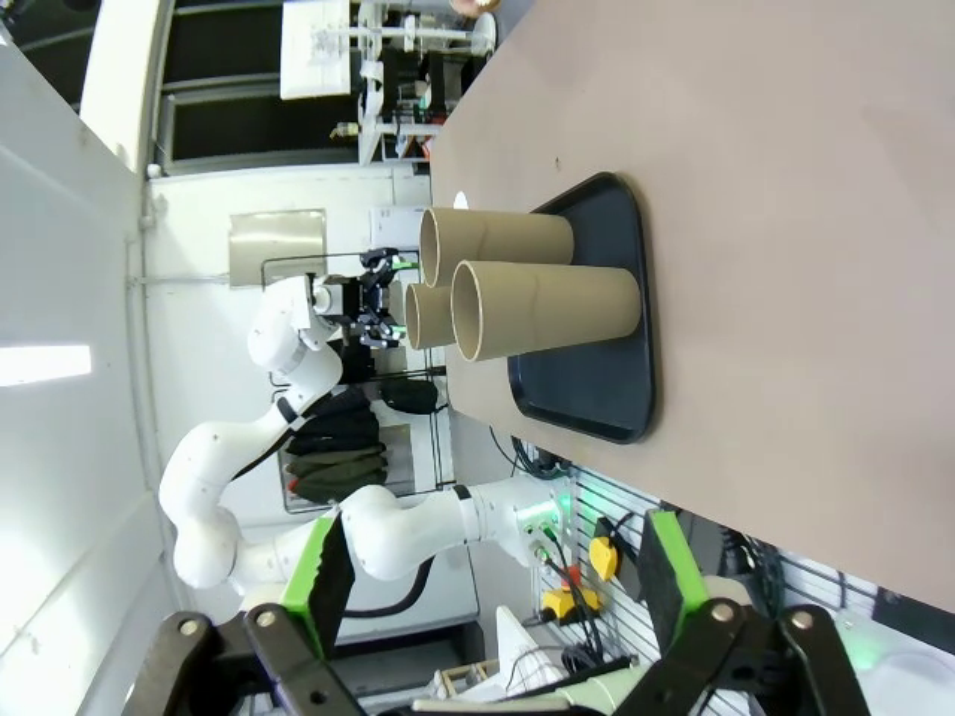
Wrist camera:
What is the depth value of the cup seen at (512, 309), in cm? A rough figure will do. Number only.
43
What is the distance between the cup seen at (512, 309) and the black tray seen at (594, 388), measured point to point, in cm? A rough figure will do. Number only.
19
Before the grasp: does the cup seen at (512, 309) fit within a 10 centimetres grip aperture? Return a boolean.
true
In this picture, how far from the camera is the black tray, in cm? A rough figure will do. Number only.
58
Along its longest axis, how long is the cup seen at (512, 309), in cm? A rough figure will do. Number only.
17
